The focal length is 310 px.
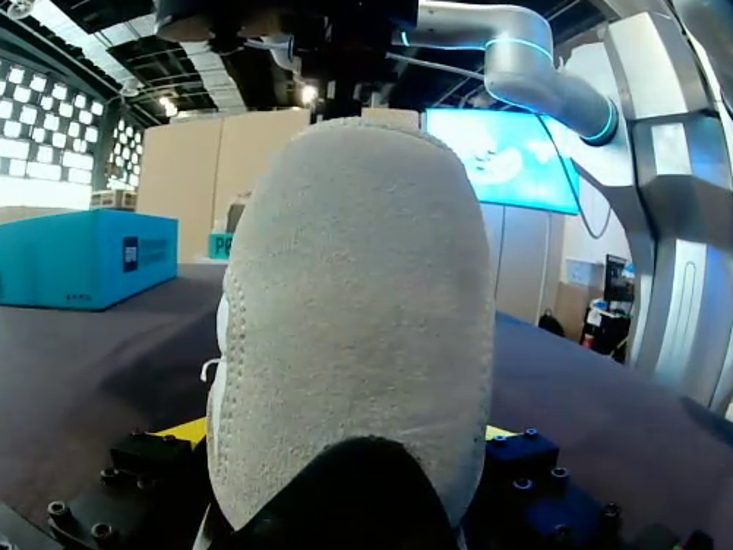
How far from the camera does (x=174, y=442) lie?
6.1 cm

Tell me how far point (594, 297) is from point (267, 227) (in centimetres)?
310.2

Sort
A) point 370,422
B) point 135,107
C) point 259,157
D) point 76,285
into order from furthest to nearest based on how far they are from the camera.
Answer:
point 135,107 > point 259,157 > point 76,285 > point 370,422

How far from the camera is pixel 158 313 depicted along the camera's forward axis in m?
0.335

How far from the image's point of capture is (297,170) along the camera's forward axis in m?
0.064

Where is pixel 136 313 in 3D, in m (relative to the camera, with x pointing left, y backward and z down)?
(0.296, -0.318, 0.045)

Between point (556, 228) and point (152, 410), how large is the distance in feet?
10.401

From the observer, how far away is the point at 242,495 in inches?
1.90

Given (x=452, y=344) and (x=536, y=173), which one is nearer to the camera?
(x=452, y=344)

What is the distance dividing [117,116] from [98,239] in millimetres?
7300

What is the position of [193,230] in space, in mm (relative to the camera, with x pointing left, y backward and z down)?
(1417, -2267, -397)

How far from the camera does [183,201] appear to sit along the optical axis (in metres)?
2.224

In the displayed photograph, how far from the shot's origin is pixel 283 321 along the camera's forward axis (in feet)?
0.189

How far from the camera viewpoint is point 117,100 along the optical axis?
4.247 metres

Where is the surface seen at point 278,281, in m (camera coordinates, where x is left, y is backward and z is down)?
(0.017, -0.059, 0.001)

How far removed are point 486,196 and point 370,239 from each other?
1.986 metres

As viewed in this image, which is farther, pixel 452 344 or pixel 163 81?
pixel 163 81

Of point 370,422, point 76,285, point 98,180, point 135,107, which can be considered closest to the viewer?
point 370,422

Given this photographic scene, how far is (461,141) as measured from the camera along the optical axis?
1.871 m

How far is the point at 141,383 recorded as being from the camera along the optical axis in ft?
0.541

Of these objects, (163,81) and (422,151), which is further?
(163,81)

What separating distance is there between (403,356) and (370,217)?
0.093 ft

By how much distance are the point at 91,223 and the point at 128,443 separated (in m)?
0.395
